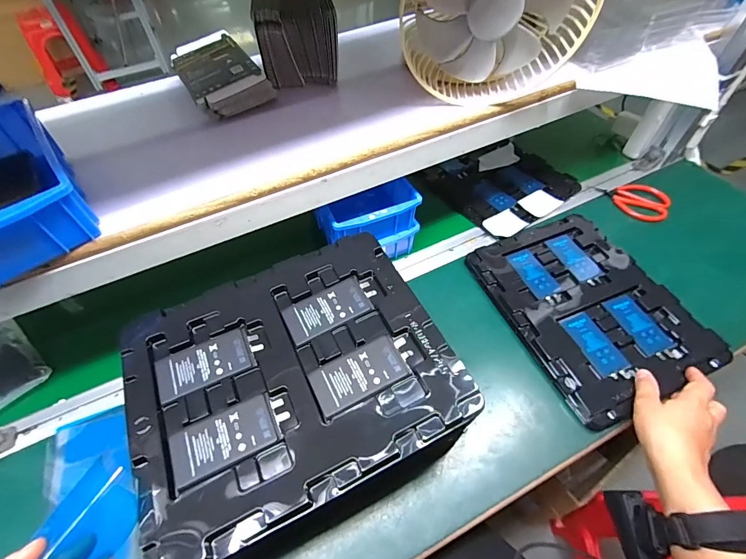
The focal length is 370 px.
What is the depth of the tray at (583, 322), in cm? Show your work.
Edge pixels: (540, 225), (668, 396)
Actual size ~ 30.0 cm
Size in pixels = sqrt((668 - 540)**2 + (396 - 225)**2) = 214 px
Distance from the camera = focal length * actual size / size in pixels = 370 * 30.0 / 214 = 51.9 cm
